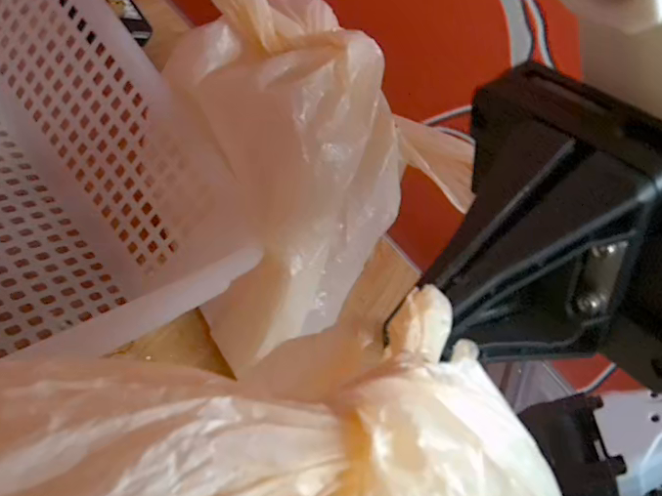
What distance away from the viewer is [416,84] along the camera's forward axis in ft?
2.486

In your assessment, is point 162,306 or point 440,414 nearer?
point 440,414

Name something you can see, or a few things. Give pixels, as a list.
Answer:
- knot (362, 434)

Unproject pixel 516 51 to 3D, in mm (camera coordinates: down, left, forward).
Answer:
(-182, -187, 707)

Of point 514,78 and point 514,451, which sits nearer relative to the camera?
point 514,451

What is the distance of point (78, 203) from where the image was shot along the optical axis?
47.6cm

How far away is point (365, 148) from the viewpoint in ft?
1.461

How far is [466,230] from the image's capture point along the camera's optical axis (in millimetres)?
204

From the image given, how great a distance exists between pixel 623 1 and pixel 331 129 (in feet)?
0.865

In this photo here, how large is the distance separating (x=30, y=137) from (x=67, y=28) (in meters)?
0.076

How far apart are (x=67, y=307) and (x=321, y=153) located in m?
0.189

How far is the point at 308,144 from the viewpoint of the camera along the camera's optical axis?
1.353ft

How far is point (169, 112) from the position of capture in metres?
0.450

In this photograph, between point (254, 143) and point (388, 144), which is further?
point (388, 144)

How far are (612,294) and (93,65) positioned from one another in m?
0.380

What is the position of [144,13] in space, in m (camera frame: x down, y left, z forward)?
(-0.215, 0.188, 0.688)

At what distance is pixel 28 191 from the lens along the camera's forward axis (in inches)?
18.17

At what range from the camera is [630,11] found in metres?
0.168
